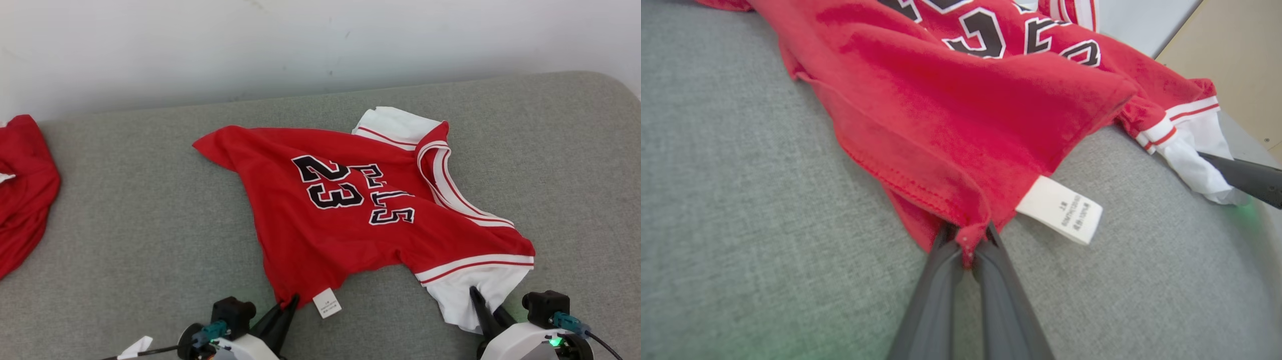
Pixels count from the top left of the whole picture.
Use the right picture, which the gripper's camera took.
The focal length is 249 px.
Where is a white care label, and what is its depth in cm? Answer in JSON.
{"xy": [1059, 209], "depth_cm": 10.1}
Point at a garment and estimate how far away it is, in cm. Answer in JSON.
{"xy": [967, 114], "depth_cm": 12.5}
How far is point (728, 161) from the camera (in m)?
0.085
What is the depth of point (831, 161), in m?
0.097
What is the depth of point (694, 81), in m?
0.103
